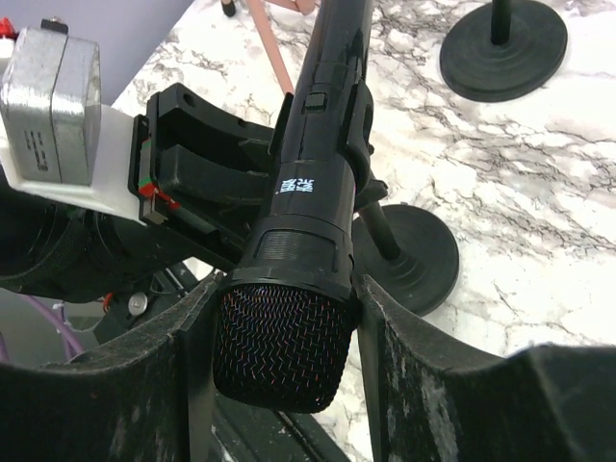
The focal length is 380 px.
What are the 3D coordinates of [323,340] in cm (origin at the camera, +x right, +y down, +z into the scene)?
(0.4, 3.0, 10.6)

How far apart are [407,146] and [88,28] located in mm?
531

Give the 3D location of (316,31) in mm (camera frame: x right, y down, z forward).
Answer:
(3, -103, 190)

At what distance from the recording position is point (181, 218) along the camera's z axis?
0.181m

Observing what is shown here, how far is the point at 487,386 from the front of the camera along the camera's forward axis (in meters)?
0.032

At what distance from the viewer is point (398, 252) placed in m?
0.333

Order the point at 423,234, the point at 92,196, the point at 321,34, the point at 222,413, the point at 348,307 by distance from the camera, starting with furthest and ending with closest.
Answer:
the point at 423,234, the point at 321,34, the point at 92,196, the point at 348,307, the point at 222,413

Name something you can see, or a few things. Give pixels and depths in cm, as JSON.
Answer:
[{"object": "black round-based holder", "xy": [409, 259], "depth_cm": 33.2}]

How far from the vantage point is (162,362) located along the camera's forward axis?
71 mm

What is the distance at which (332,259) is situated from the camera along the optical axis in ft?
0.394

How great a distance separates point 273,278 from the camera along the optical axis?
0.356 ft

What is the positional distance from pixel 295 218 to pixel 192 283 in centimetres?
36.0

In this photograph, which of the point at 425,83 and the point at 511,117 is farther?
the point at 425,83

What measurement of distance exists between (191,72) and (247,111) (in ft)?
0.484

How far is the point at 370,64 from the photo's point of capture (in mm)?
440

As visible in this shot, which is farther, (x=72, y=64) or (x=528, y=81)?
(x=528, y=81)

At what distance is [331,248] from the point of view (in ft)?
0.401

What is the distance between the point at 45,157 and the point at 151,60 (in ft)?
1.899
